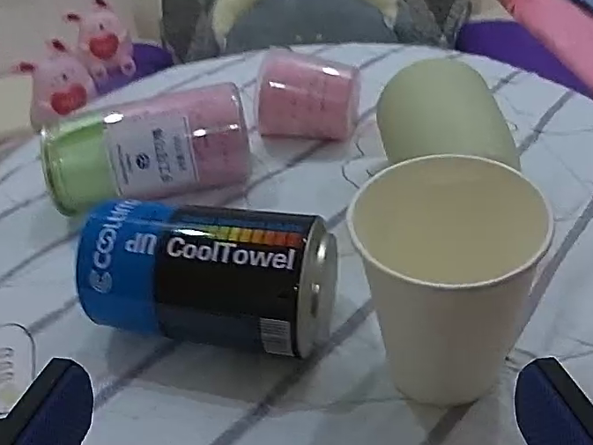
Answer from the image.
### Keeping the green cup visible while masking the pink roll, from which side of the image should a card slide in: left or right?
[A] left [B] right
A

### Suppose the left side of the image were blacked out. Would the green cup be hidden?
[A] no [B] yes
A

